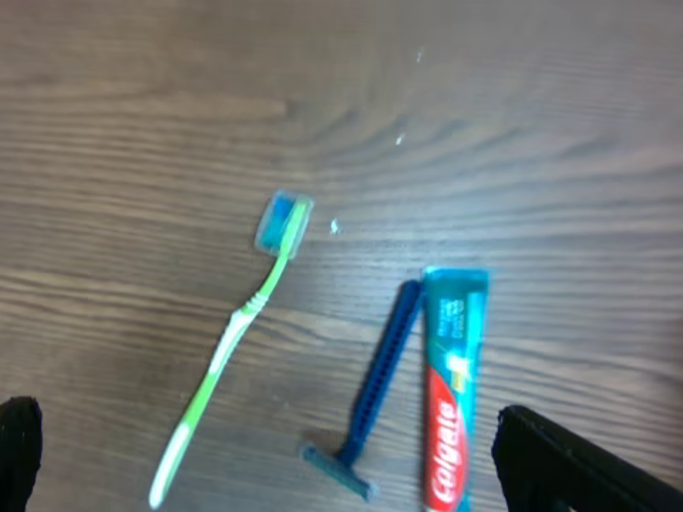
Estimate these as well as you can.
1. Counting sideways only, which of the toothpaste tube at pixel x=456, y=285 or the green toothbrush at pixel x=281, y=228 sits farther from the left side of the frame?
The toothpaste tube
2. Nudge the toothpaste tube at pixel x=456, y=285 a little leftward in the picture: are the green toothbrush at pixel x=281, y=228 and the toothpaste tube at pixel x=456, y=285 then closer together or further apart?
Closer together
